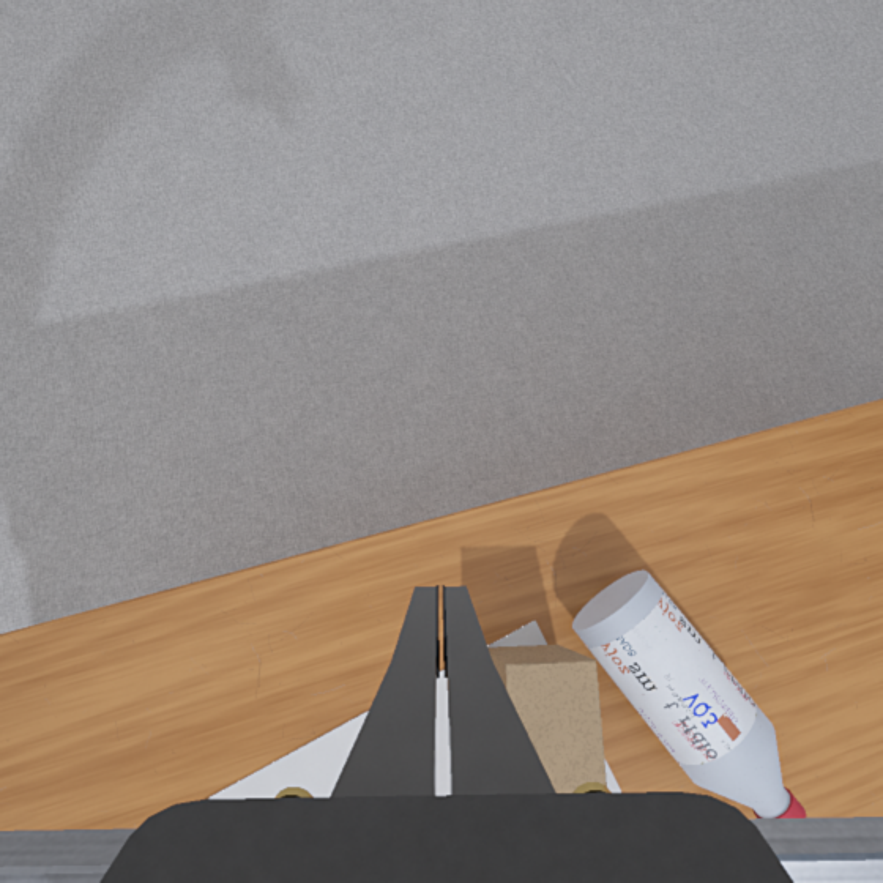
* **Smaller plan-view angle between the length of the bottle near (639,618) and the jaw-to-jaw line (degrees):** 53
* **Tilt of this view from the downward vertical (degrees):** 14
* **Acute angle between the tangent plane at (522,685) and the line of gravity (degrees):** 90
